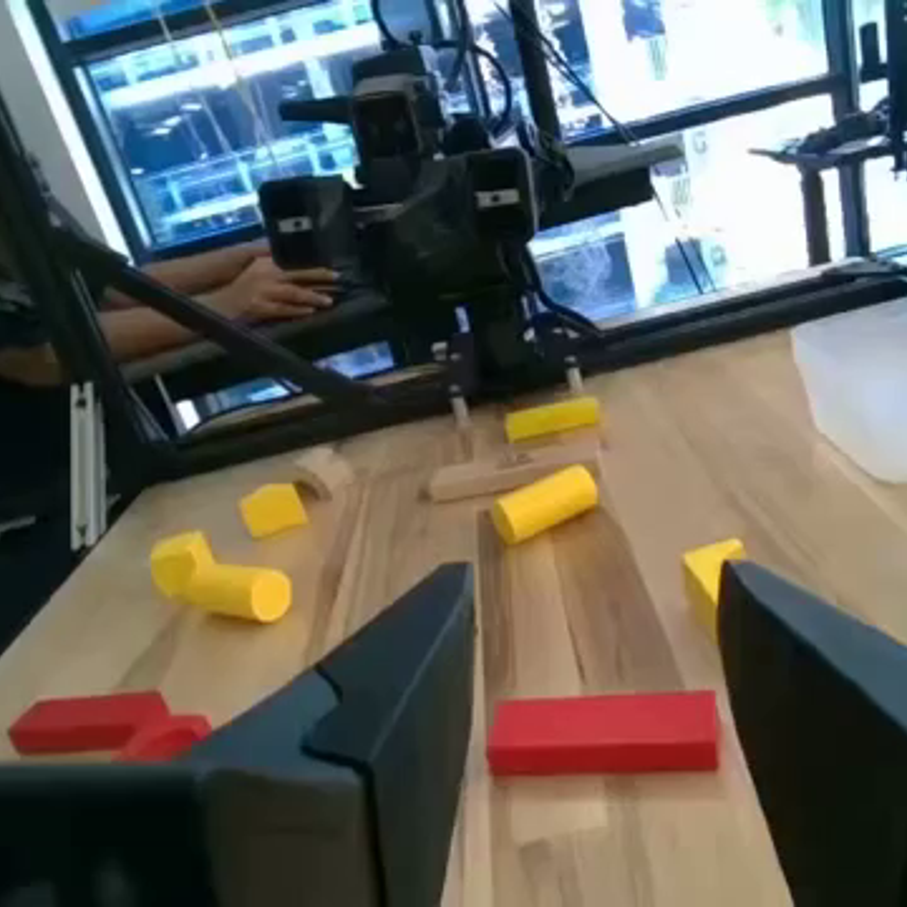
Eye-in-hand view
Operator: To push the red bar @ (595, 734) off the farther of the photo's left and right edges, which side of it do I poke, left or right? Return JSON.
Robot: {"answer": "right"}
Operator: To move the yellow cube @ (270, 507) toward the frame edge it is already nearest, should the wrist yaw left or right? Return JSON.
Robot: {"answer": "right"}
Operator: Taking error as where the robot ended minus where it should be, in image x increasing rightward: if it should be at the yellow block @ (573, 414) but ended at the yellow cube @ (270, 507), is the error negative or positive? Return JSON.
Robot: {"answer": "negative"}
Operator: With x growing to the right, is centre_x minus the red bar's x less than zero? Return JSON.
Robot: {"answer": "yes"}
Operator: A gripper starting at the camera moves straight at a fixed speed. Which of the yellow cylinder @ (550, 502) or the red bar takes more time to reach? Return JSON.
Robot: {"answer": "the yellow cylinder"}
